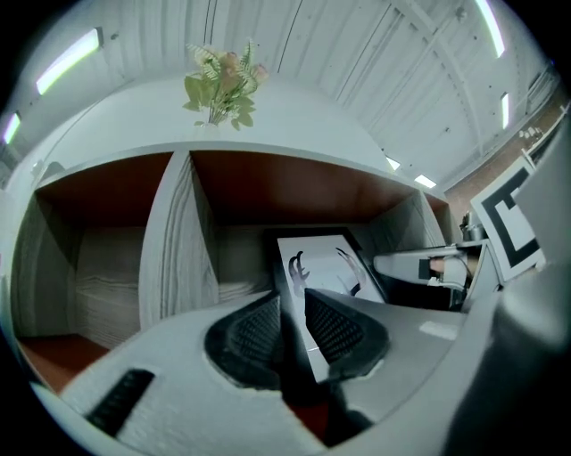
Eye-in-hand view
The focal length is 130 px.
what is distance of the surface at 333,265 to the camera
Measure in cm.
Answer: 17.4cm
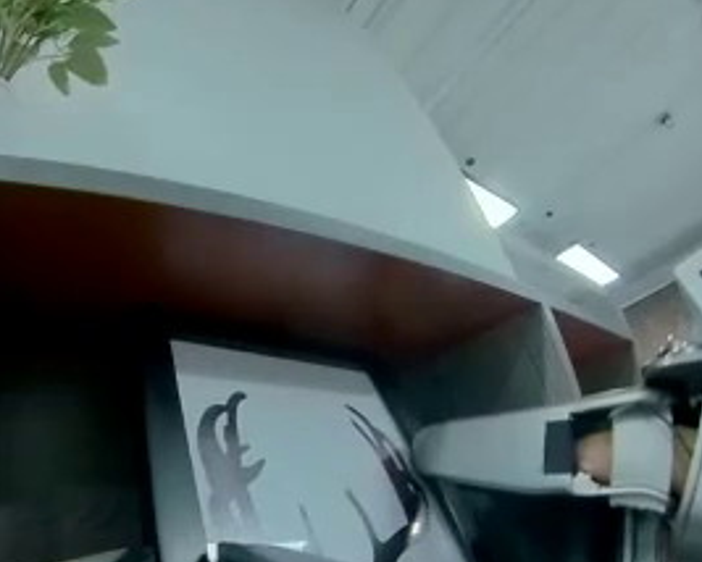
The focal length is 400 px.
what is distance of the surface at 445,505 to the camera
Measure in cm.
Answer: 17.7cm
